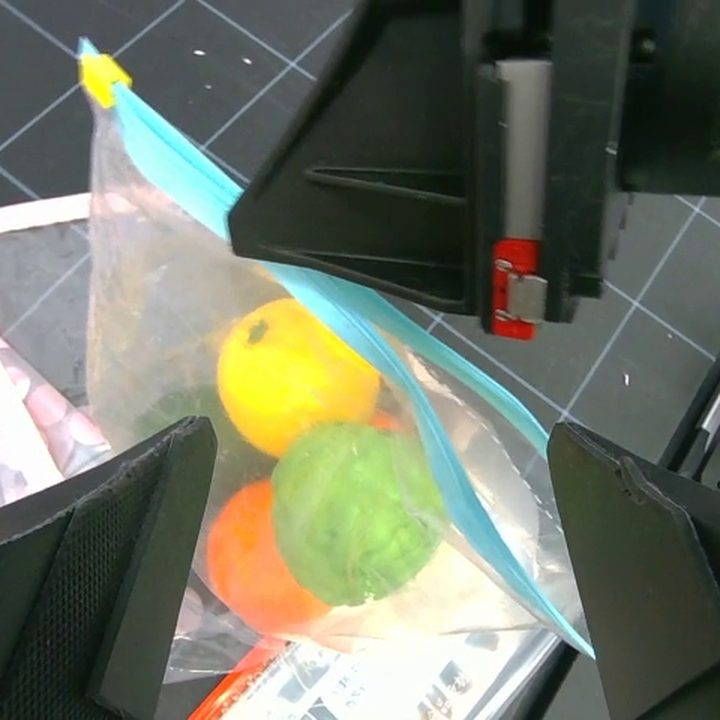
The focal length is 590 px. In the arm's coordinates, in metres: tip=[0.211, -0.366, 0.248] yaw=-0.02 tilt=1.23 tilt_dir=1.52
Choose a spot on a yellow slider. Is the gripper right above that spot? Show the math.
Yellow slider: at (101, 74)
Spot straight below the gripper: (353, 521)
Error right in the picture ~ -0.084 m
Error up in the picture ~ 0.106 m
Picture right, in the arm's axes = (cos(yaw), sin(yaw)) = (cos(-0.02), sin(-0.02)) = (1.000, -0.020)
Picture up, in the arm's axes = (-sin(yaw), cos(yaw)) = (0.020, 1.000)
Move = error right * picture right + error up * picture up = -0.084 * (1.000, -0.020) + 0.106 * (0.020, 1.000) = (-0.082, 0.108) m
Goal = tip + move = (0.211, -0.366) + (-0.082, 0.108) = (0.129, -0.258) m
Length of the move = sqrt((-0.082)**2 + 0.108**2) = 0.136 m
Lined up (within 0.02 m)? 0.136 >= 0.02, so no
